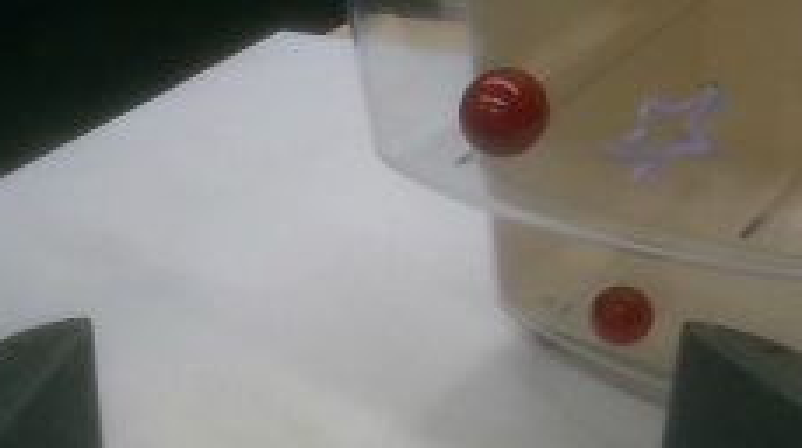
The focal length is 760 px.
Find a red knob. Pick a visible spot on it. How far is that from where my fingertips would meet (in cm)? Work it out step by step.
Where the fingertips would meet: pixel (370, 352), depth: about 11.2 cm
Red knob: pixel (506, 110), depth: about 14.5 cm
Forward = object depth - fingertip depth = 14.5 - 11.2 = 3.3 cm
Right of the fingertips: about 2.8 cm
Down from the fingertips: about -4.4 cm
Distance = sqrt(forward^2 + right^2 + down^2) = sqrt(3.3^2 + 2.8^2 + (-4.4)^2) = 6.2 cm
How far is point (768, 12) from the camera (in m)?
0.116
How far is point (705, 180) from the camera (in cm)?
14.0
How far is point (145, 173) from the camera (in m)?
0.503
